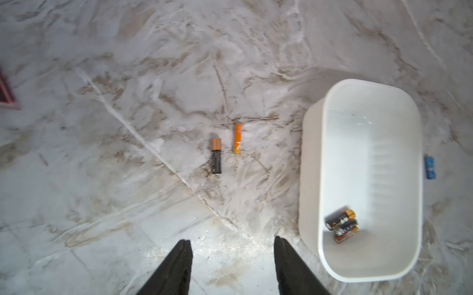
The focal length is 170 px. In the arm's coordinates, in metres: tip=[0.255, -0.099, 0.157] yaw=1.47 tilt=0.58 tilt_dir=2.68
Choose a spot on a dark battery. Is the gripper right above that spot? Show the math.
Dark battery: at (340, 239)
Where the gripper would land: (210, 199)
Error right in the picture ≈ 0.210 m
Error up in the picture ≈ -0.068 m
Picture right, in the arm's axes = (cos(yaw), sin(yaw)) = (cos(1.47), sin(1.47)) = (0.101, 0.995)
Picture up, in the arm's axes = (-sin(yaw), cos(yaw)) = (-0.995, 0.101)
Move = error right × picture right + error up × picture up = 0.210 × (0.101, 0.995) + (-0.068) × (-0.995, 0.101) = (0.089, 0.202) m
Goal = tip + move = (0.255, -0.099) + (0.089, 0.202) = (0.344, 0.103) m
Length of the move = √(0.089² + 0.202²) = 0.221 m
Lined up (within 0.02 m)? 0.221 ≥ 0.02, so no
